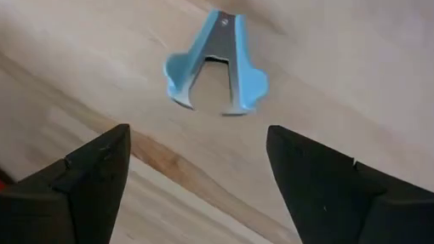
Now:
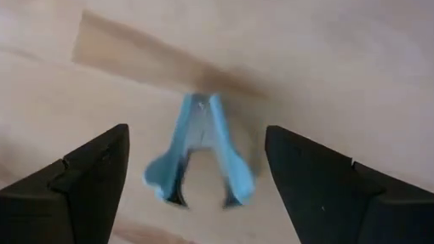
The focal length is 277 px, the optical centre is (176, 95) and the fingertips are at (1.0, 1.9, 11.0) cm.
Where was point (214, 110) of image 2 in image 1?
[236, 28]
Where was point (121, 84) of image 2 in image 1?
out of view
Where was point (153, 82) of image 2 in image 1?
out of view
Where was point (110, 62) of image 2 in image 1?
out of view
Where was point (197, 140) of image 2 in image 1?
[215, 52]
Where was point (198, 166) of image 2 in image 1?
[210, 75]
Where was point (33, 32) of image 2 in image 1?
out of view
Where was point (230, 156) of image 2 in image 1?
[243, 69]
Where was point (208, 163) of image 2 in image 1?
[220, 74]
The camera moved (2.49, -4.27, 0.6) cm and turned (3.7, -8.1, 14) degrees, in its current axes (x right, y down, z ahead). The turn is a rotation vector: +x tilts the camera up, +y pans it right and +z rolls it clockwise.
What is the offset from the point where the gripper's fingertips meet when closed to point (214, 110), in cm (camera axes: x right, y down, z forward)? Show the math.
Same point in image 1: (236, 28)
Lens distortion: small
With the camera's turn undone = (236, 28) rotated by (-3.7, 8.1, -14) degrees = (260, 27)
Parallax in y = 27 − 110 = -83 px
Pixels from centre = 27 − 95 = -68 px
Depth = (focal length × move down − pixels from centre × move ahead) / parallax = (277 × (-4.27) − (-68) × 0.6) / (-83) = (-1182.79 − (-40.8)) / (-83) = -1141.99 / (-83) = 13.8 cm
Right of the camera = (x − centre x) × depth / focal length = (214 − 176) × 13.8 / 277 = 1.9 cm
Down from the camera = (y − centre y) × depth / focal length = (110 − 95) × 13.8 / 277 = 0.7 cm
From the fingertips = (right, down, depth) − fingertips = (1.9, 0.7, 13.8) − (1.0, 1.9, 11.0) = (0.9, -1.2, 2.8) cm
Would the fingertips close on that exact spot? no
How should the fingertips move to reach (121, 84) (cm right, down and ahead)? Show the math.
Same point in image 1: out of view, so can't triangulate
Depth by eye ≈ 16.0 cm
Right of the camera = (x − centre x) × depth / focal length = (121 − 176) × 16.0 / 277 = -3.2 cm
Down from the camera = (y − centre y) × depth / focal length = (84 − 95) × 16.0 / 277 = -0.6 cm
From the fingertips = (right, down, depth) − fingertips = (-3.2, -0.6, 16.0) − (1.0, 1.9, 11.0) = (-4.2, -2.5, 5.0) cm
Would the fingertips close on that exact spot? no
